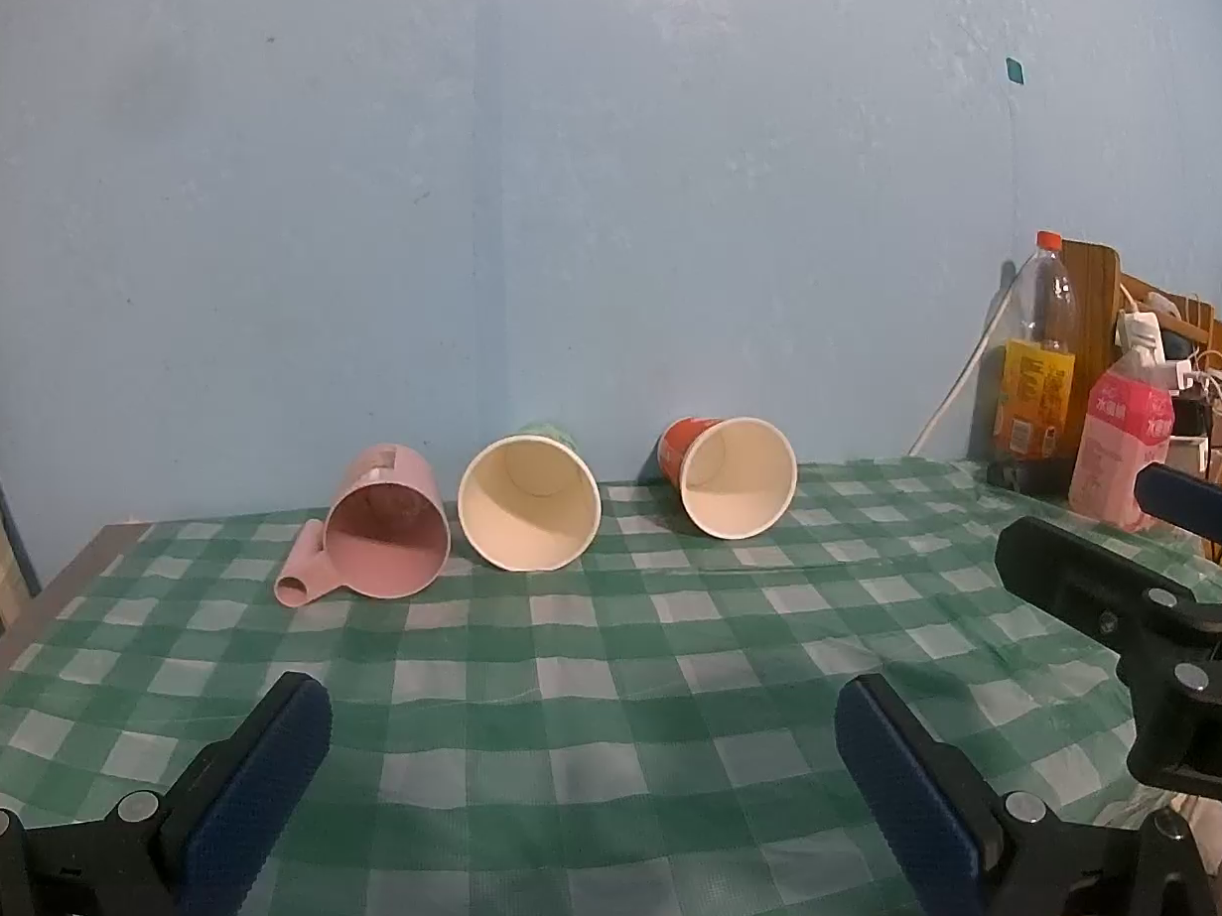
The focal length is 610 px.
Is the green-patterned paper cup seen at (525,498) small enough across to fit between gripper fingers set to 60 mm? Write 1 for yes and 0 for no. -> 0
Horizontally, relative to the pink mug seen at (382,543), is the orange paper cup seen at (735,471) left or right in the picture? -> Right.
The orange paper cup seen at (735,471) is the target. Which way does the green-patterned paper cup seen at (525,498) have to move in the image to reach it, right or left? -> Right.
